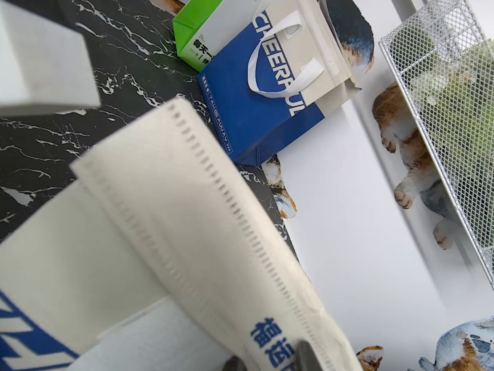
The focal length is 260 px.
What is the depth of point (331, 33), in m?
0.426
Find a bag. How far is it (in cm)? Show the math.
Location: (277, 80)
Endpoints: (212, 119), (331, 31)
Size in the image = sqrt((331 - 212)**2 + (119 - 31)**2) = 148 px
Physical size ~ 26.3 cm
Distance from the camera = focal length * physical size / size in the image = 260 * 26.3 / 148 = 46.2 cm
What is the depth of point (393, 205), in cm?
52.8
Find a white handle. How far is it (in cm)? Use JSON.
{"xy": [312, 68], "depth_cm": 42.0}
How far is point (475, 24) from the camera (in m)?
0.339
